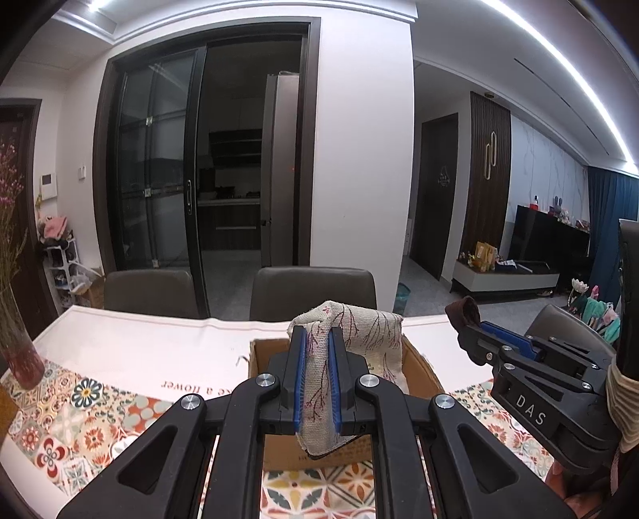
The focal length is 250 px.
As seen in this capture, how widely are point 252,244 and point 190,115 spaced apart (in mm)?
2266

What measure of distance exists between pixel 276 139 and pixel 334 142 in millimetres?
399

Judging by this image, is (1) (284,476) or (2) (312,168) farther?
(2) (312,168)

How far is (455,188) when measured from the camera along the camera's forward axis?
2.387 m

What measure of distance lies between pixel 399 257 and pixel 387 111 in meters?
0.911

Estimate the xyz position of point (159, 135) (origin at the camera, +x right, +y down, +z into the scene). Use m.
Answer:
(-1.012, -0.871, 1.158)

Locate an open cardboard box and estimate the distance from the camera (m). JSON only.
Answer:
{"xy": [419, 363], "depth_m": 0.305}

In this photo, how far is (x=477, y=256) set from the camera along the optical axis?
7.094 ft

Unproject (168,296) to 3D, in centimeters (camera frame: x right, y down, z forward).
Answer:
(-44.5, 7.6, 64.1)

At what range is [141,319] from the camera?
582mm

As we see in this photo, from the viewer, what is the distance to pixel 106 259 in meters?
1.316

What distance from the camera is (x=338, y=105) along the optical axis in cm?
113.1

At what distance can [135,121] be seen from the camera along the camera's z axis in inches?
42.56

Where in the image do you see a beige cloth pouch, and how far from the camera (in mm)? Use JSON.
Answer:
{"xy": [351, 331], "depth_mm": 129}

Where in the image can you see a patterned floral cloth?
[80,419]

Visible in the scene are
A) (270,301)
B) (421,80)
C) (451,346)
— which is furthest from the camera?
(421,80)

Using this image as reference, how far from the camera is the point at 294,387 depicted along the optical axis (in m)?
0.074

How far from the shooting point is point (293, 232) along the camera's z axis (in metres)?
1.470

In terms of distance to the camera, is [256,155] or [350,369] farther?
[256,155]

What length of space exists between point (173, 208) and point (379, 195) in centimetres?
128.8
